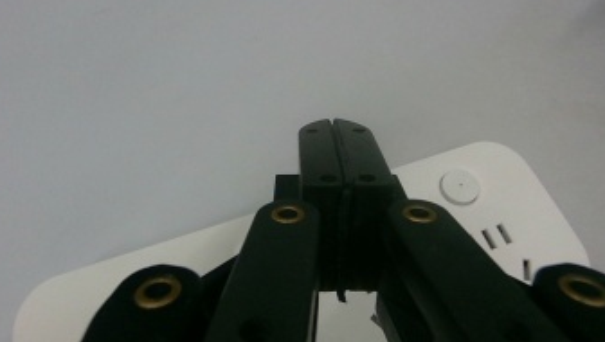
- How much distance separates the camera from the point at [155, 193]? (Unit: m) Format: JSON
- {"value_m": 0.190}
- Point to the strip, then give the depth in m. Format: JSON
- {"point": [485, 191], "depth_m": 0.149}
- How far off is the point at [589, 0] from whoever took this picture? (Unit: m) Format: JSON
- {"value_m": 0.239}
